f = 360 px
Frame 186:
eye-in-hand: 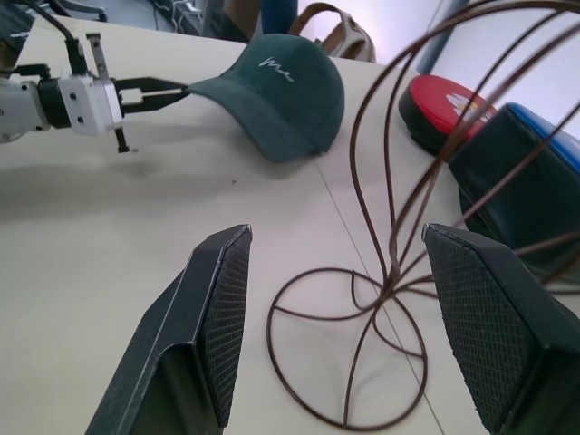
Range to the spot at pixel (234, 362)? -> ~3.1 inches
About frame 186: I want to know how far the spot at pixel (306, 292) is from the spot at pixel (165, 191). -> ~7.4 inches
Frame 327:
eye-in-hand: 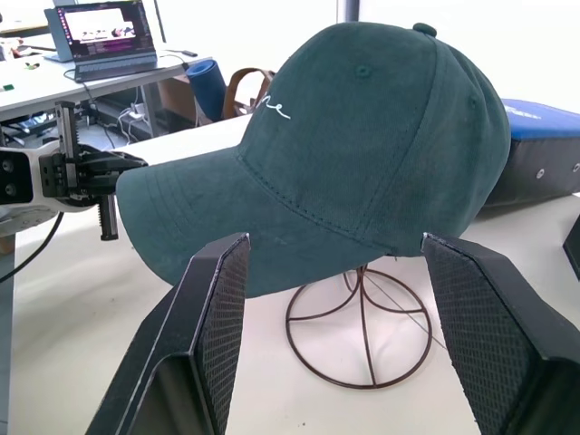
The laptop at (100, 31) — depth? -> ~43.5 inches
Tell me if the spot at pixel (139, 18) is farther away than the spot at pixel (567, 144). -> Yes
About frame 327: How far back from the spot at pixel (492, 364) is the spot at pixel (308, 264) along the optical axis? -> ~5.2 inches
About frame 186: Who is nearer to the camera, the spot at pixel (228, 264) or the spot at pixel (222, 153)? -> The spot at pixel (228, 264)
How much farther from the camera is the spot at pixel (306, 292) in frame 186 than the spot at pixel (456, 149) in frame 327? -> 6.6 inches
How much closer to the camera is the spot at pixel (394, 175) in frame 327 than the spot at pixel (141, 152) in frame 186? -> 9.4 inches
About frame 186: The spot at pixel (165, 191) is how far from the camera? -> ~15.5 inches
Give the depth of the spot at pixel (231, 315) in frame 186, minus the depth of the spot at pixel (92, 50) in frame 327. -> -41.3 inches
